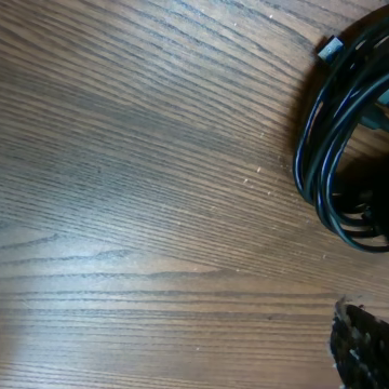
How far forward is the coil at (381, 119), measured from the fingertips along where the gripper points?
about 133 mm
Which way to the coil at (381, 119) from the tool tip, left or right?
right
